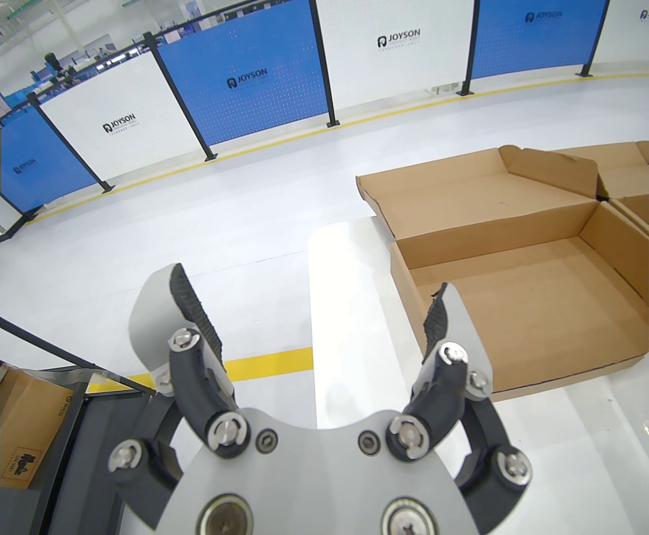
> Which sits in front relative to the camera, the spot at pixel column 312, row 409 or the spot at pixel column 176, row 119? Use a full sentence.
Comparing how far the spot at pixel column 312, row 409 and the spot at pixel column 176, row 119 are from the camera, the nearer is the spot at pixel column 312, row 409.
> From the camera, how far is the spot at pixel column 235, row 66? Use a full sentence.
Relative to the camera, the spot at pixel column 235, row 66 sits at a depth of 229 cm.
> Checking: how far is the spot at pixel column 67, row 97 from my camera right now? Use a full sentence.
The distance between the lens and the spot at pixel column 67, row 97 is 224 cm.
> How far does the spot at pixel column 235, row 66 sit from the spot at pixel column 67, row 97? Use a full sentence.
Measured in 3D, the distance from the spot at pixel column 67, row 97 to the spot at pixel column 235, row 66 is 180 cm.
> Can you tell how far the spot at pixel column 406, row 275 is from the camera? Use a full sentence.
Relative to the camera, the spot at pixel column 406, row 275 sits at a depth of 30 cm.
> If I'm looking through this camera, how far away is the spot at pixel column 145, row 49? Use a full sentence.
The distance from the camera to the spot at pixel column 145, row 49 is 218 cm.
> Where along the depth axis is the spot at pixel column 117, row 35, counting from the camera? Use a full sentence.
From the lens, the spot at pixel column 117, row 35 is about 232 cm away.
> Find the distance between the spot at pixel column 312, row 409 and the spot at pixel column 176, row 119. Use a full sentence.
The 3D distance between the spot at pixel column 312, row 409 and the spot at pixel column 176, row 119 comes to 316 cm.
